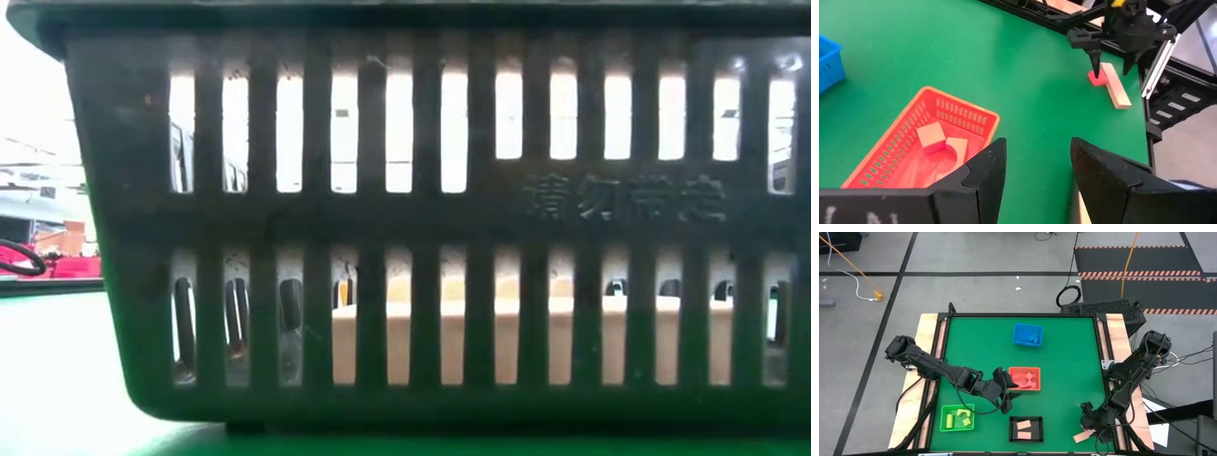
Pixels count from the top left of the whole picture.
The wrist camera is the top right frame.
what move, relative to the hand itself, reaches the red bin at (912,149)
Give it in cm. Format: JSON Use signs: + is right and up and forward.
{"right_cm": -15.8, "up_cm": -8.5, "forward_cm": 14.5}
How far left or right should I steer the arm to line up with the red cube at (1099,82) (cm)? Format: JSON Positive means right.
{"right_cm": 15.8}
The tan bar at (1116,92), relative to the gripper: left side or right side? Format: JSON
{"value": "right"}
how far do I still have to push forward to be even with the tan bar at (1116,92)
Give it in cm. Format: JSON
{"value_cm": 30.5}
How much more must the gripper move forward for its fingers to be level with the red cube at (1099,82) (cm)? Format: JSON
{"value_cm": 33.2}
